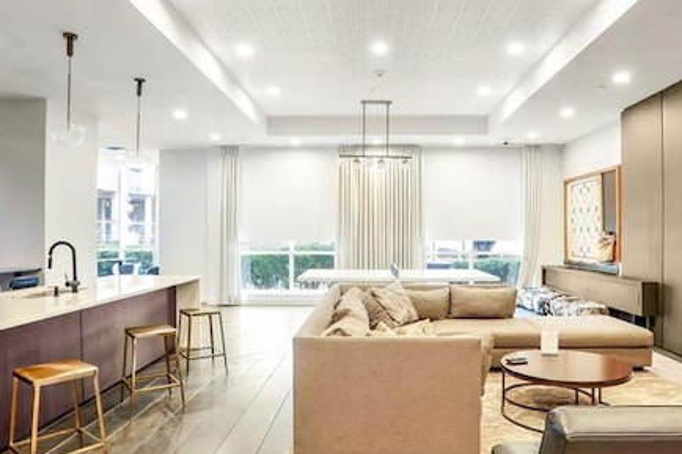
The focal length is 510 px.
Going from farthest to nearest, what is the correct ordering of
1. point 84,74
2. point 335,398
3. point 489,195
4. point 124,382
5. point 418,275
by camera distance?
point 489,195
point 418,275
point 84,74
point 124,382
point 335,398

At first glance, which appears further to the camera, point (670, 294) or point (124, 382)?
point (670, 294)

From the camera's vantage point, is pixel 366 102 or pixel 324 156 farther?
pixel 324 156

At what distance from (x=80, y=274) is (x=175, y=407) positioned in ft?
10.9

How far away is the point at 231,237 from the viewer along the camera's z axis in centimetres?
912

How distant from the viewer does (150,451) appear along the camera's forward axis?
3.08 m

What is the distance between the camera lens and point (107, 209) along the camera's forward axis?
11187 millimetres

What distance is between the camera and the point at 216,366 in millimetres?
5010

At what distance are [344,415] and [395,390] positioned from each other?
1.01 feet

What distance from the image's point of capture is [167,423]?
3540 millimetres

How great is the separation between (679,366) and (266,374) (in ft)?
13.2

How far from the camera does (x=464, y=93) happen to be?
6567 millimetres

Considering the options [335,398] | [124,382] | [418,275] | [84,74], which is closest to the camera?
[335,398]

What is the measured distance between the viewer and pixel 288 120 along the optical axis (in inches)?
319

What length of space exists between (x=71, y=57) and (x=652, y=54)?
496 cm

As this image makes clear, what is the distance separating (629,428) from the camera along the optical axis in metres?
1.32

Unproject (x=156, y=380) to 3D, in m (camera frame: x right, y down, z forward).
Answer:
(-1.63, 1.37, 4.56)

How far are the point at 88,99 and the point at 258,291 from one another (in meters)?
4.53

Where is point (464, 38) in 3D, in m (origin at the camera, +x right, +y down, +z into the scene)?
(1.15, -1.76, 4.69)

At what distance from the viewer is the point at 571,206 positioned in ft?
27.7

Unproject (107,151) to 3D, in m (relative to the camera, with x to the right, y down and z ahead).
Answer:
(-4.14, -1.34, 9.25)

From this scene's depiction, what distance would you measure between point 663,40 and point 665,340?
329cm

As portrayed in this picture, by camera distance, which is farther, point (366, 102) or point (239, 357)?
point (366, 102)
